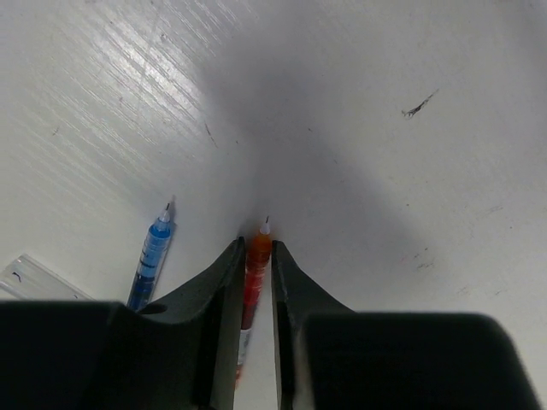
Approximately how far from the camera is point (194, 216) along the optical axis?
0.14 meters

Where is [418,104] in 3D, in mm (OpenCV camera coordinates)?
(53, -37, 121)

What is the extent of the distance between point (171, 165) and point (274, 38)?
0.06m

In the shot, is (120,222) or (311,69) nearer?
(311,69)

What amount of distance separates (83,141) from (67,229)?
4.3 cm

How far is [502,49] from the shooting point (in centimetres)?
11.3

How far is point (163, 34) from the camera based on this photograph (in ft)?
0.35

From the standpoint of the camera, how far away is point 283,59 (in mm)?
112

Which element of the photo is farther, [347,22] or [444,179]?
[444,179]

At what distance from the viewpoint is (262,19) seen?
0.10 m

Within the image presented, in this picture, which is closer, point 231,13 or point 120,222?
point 231,13

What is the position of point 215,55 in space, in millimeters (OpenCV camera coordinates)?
(-19, -50, 110)

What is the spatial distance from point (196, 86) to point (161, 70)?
12 millimetres

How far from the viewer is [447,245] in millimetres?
156

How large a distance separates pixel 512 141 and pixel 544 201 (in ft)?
0.12

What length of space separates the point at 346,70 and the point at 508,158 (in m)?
0.08

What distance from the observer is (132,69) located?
11.1cm

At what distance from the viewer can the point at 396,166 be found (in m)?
0.13

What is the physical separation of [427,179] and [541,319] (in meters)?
0.13

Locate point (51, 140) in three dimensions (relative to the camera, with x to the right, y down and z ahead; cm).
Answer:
(-8.2, -2.5, 12.2)

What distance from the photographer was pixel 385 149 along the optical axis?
13.0cm
